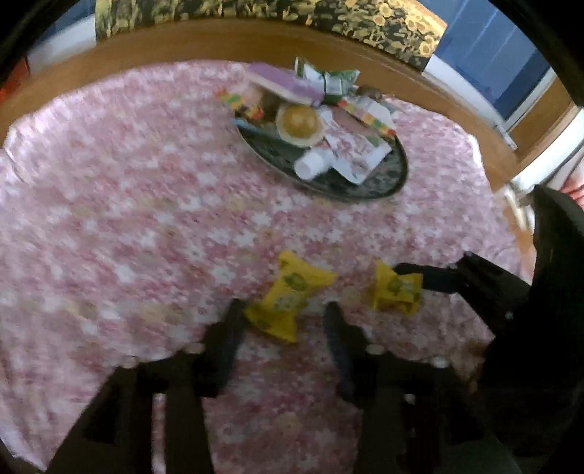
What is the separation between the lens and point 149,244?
0.119 meters

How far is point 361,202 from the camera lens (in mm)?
156

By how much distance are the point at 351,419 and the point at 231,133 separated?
22.6 centimetres

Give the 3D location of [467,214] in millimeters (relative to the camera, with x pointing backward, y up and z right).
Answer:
(-214, 44, 240)

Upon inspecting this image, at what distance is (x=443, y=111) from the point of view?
0.861 ft

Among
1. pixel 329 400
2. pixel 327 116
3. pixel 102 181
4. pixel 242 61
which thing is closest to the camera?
pixel 329 400

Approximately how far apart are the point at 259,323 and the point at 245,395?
42 mm

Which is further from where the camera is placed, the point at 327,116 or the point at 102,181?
the point at 327,116

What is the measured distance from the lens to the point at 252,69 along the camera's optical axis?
0.427ft

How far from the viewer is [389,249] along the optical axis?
0.160 m

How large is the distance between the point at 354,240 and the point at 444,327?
0.111m

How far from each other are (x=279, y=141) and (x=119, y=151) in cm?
13.8

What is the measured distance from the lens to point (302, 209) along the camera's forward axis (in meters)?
0.153

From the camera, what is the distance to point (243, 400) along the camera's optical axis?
9.8 centimetres

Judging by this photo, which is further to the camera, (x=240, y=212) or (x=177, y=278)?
(x=240, y=212)

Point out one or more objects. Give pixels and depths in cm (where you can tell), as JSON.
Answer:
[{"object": "pink floral cloth", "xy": [127, 218], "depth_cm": 12.1}, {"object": "tray", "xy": [399, 179], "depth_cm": 18.4}, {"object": "round wooden table", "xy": [204, 39]}]

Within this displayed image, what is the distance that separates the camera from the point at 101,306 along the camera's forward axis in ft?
0.319

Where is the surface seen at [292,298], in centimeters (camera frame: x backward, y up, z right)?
(-12.0, -2.7, 0.6)
